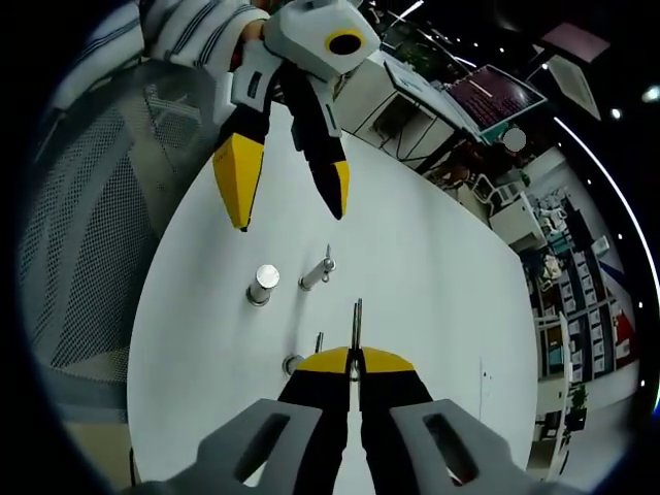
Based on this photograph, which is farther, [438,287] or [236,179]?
[438,287]

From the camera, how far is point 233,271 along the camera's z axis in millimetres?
211

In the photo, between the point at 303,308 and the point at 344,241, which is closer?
the point at 303,308

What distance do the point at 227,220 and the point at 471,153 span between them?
217.4 cm

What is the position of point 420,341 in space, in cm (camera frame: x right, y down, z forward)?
(11.5, 13.4, 29.6)

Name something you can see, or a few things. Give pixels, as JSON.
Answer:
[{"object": "thin cotter pin", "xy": [357, 325]}]

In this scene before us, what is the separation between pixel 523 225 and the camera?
2.480 metres

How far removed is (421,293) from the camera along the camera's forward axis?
13.30 inches

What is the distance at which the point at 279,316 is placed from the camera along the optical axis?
21.7cm

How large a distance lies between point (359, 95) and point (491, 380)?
2.081 meters

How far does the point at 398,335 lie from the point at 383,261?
0.112 meters

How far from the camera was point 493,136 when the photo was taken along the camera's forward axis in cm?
121.5

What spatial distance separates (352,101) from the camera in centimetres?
163.3

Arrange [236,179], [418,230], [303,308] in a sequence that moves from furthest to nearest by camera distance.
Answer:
[418,230] > [303,308] > [236,179]

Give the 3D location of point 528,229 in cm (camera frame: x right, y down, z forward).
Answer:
(283.6, -36.0, 245.6)

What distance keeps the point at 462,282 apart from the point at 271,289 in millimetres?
404

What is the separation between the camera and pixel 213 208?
0.737 ft

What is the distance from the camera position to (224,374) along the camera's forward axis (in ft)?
0.531
